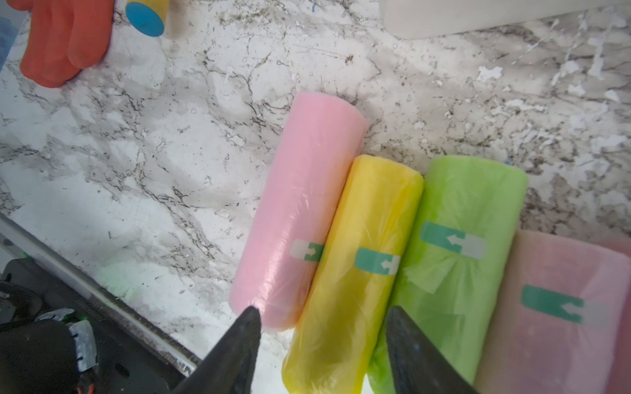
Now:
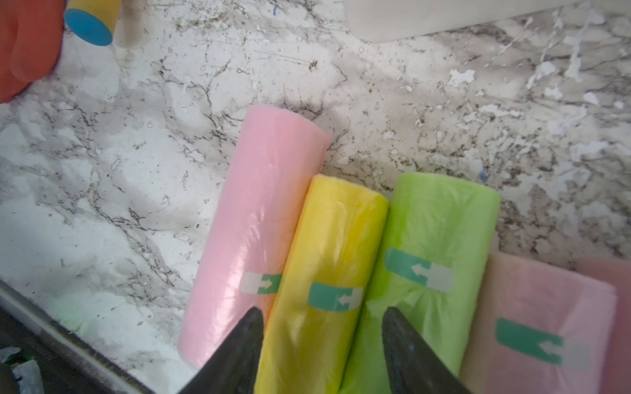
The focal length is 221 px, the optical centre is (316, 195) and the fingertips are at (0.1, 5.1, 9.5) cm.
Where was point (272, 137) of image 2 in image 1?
[321, 120]
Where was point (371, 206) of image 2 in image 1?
[412, 183]
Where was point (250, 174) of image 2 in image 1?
[300, 153]
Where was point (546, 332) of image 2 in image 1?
[568, 295]
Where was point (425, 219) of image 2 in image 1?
[460, 195]
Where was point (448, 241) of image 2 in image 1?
[481, 215]
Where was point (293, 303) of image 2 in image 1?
[339, 266]
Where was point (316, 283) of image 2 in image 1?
[362, 248]
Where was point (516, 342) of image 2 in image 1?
[540, 305]
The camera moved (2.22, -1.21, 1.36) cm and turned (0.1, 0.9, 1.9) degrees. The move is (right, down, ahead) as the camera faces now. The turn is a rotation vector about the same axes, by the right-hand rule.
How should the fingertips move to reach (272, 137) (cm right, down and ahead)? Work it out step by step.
Match in image 1: (321, 120)
Lens distortion: small
Without the rotation = (321, 120) rotated by (-0.1, -0.9, -1.9) degrees = (315, 120)
Disparity in x = 315 - 272 = 43 px
Pixels from centre = 315 - 316 = -1 px
Depth = (focal length × move right - pixels from centre × move ahead) / disparity = (221 × 2.22 - (-1) × 1.36) / 43 = (490.62 - (-1.36)) / 43 = 491.98 / 43 = 11.4 cm
Right of the camera ≈ -2.3 cm
Down from the camera ≈ -2.8 cm
From the fingertips = (right, down, depth) - fingertips = (-2.3, -2.8, 11.4) - (0.1, 5.1, 9.5) = (-2.4, -7.9, 1.9) cm
If I closed now, would that point be between the fingertips? no
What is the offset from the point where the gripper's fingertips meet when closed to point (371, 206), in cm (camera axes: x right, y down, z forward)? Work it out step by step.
Match in image 1: (412, 183)
Lens distortion: small
Without the rotation = (412, 183) rotated by (-0.1, -0.9, -1.9) degrees = (407, 180)
Disparity in x = 407 - 371 = 36 px
Pixels from centre = 407 - 316 = 91 px
Depth = (focal length × move right - pixels from centre × move ahead) / disparity = (221 × 2.22 - 91 × 1.36) / 36 = (490.62 - 123.76) / 36 = 366.86 / 36 = 10.2 cm
Right of the camera = (x - centre x) × depth / focal length = (371 - 316) × 10.2 / 221 = 2.5 cm
Down from the camera = (y - centre y) × depth / focal length = (206 - 195) × 10.2 / 221 = 0.5 cm
From the fingertips = (right, down, depth) - fingertips = (2.5, 0.5, 10.2) - (0.1, 5.1, 9.5) = (2.4, -4.6, 0.7) cm
If I closed now, would that point be between the fingertips? no
